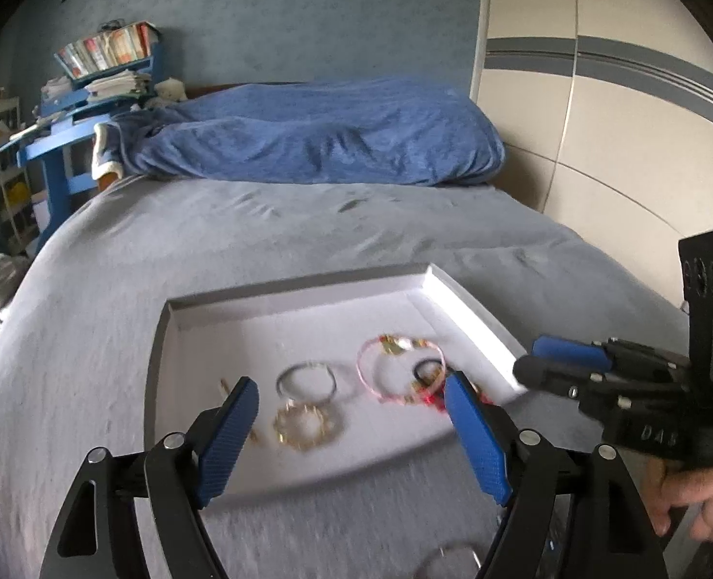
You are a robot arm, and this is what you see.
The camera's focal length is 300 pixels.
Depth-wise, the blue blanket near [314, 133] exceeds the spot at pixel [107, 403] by 64.6 cm.
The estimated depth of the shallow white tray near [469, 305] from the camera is 29.3 cm.
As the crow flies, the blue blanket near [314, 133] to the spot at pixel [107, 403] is 86.6 cm.
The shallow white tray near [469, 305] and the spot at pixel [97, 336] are 40.1 cm apart.
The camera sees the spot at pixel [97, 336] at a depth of 22.6 cm.
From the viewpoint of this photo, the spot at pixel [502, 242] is 54.8 cm away.
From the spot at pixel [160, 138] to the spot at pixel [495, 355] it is 98.9 cm.
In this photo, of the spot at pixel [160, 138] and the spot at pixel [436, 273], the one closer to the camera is the spot at pixel [436, 273].
